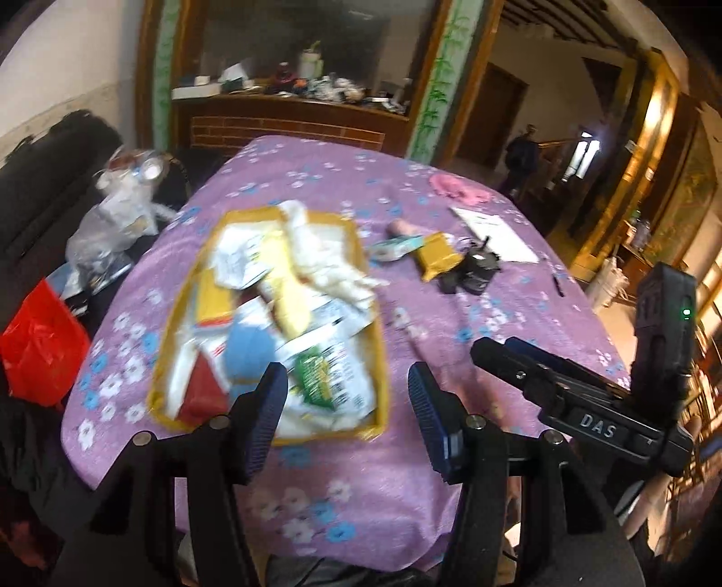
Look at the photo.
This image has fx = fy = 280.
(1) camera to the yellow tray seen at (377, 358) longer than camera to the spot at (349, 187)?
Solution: No
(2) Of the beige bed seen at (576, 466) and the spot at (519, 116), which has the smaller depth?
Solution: Not found
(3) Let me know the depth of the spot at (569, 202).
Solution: Approximately 1757 mm
